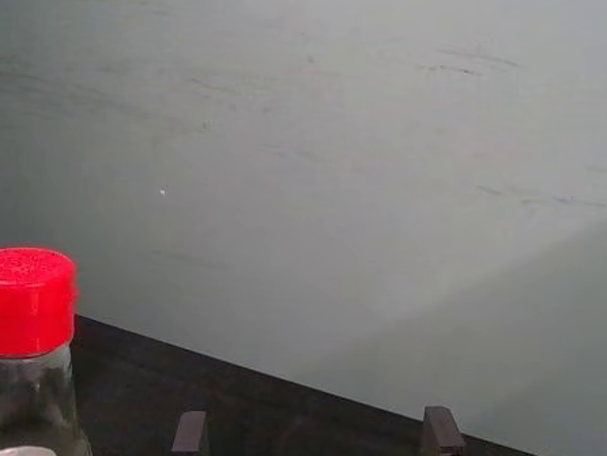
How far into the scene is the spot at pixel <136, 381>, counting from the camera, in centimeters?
39.1 cm
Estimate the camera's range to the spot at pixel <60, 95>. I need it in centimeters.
74.4 cm
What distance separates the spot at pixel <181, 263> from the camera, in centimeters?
76.7 cm
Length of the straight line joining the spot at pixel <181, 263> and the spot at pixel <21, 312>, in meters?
0.635 m
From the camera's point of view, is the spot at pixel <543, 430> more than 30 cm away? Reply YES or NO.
YES
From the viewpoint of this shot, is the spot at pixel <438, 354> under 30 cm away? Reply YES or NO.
NO
